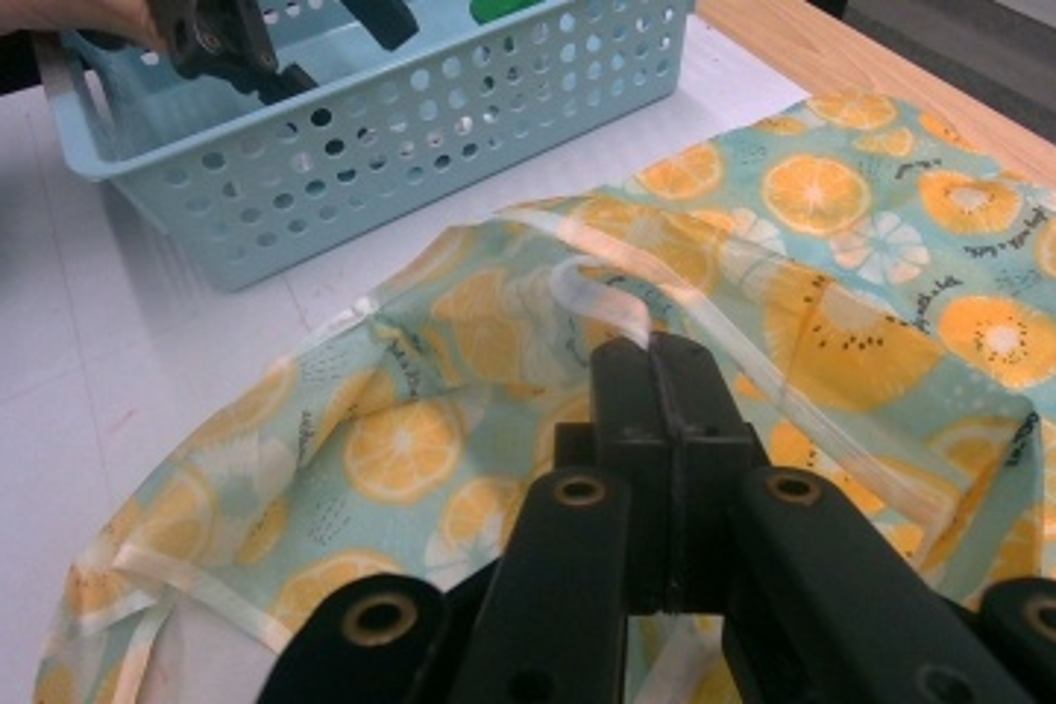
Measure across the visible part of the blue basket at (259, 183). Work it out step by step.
Actual size ≈ 27.8 cm
Edges: (81, 175), (676, 68)
Apparent size = √((676 - 81)² + (175 - 68)²) = 605 px
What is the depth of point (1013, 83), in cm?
140.4
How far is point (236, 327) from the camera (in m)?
0.290
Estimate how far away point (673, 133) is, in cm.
35.1
